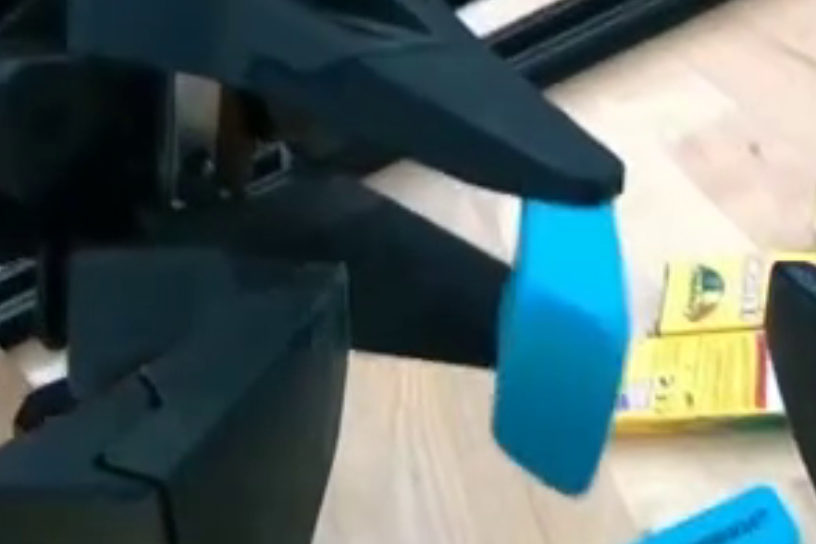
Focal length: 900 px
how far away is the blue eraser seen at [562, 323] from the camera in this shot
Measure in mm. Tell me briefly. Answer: The blue eraser seen at [562, 323] sits 89 millimetres from the camera.
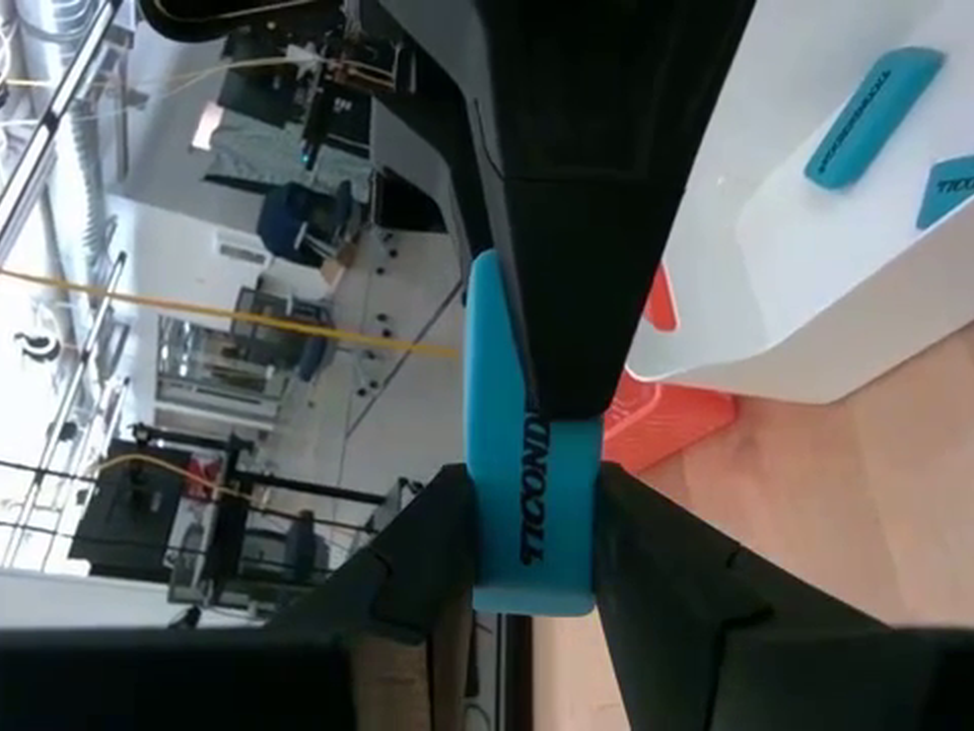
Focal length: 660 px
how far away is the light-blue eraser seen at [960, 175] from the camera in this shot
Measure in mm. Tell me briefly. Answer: The light-blue eraser seen at [960, 175] sits 214 millimetres from the camera.
